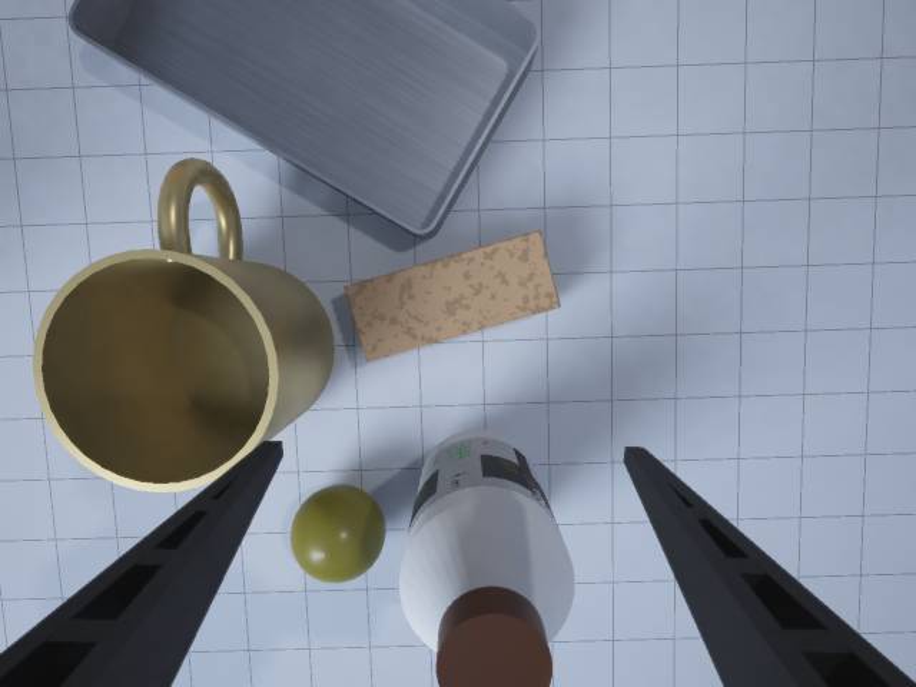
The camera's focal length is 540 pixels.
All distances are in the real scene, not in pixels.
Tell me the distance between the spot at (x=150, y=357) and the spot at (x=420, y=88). 173 mm
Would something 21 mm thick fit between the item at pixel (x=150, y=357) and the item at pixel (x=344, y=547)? Yes
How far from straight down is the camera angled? 6 degrees
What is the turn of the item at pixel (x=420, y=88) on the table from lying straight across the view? 30 degrees
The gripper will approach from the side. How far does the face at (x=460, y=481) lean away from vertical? 0 degrees
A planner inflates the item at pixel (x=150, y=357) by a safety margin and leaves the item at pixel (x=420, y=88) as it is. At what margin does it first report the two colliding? 20 mm
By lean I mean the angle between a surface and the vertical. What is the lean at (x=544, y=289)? 90 degrees
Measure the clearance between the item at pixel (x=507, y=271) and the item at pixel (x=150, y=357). 17 mm
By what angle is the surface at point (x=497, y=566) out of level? 58 degrees
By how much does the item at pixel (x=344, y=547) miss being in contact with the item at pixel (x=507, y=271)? 60 mm
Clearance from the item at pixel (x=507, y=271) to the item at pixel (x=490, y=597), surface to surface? 47 mm
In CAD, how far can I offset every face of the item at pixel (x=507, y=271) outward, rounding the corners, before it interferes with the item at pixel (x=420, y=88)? 12 mm
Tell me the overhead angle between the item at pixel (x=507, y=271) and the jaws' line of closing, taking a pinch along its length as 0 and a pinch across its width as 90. 17 degrees
